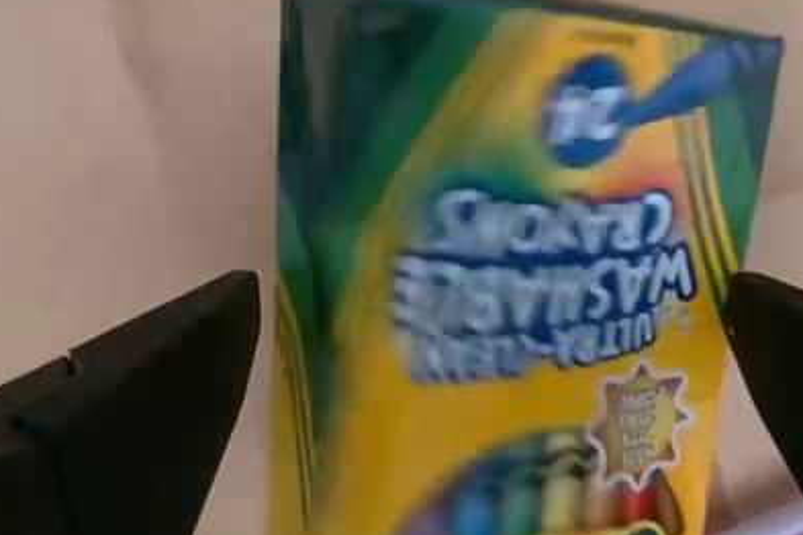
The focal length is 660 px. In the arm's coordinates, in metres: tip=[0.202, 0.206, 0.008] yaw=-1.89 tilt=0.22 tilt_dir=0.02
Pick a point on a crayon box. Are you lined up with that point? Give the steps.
Crayon box: at (522, 129)
Where the gripper would land: (500, 296)
Gap right in the picture ~ 0.002 m
Gap up in the picture ~ 0.029 m
Picture right, in the arm's axes = (cos(yaw), sin(yaw)) = (cos(-1.89), sin(-1.89)) = (-0.314, -0.949)
Picture up, in the arm's axes = (-sin(yaw), cos(yaw)) = (0.949, -0.314)
Move = gap right * picture right + gap up * picture up = 0.002 * (-0.314, -0.949) + 0.029 * (0.949, -0.314) = (0.027, -0.011) m
New position = tip + move = (0.202, 0.206) + (0.027, -0.011) = (0.229, 0.195) m
Distance to move = sqrt(0.027**2 + (-0.011)**2) = 0.029 m
Lined up (within 0.02 m)? 0.029 >= 0.02, so no
